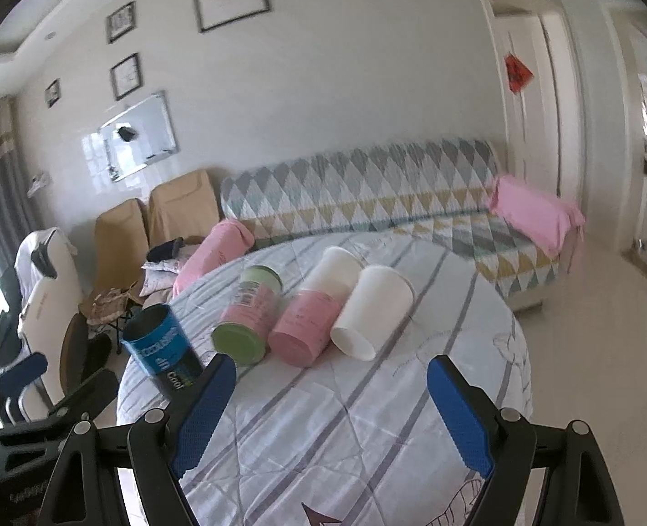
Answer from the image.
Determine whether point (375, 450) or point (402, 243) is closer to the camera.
point (375, 450)
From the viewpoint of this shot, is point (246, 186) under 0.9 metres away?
Nope.
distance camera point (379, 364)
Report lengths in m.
0.268
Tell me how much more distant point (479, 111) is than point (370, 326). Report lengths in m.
1.124
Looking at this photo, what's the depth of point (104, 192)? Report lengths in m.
1.515
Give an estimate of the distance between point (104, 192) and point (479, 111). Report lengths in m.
2.576
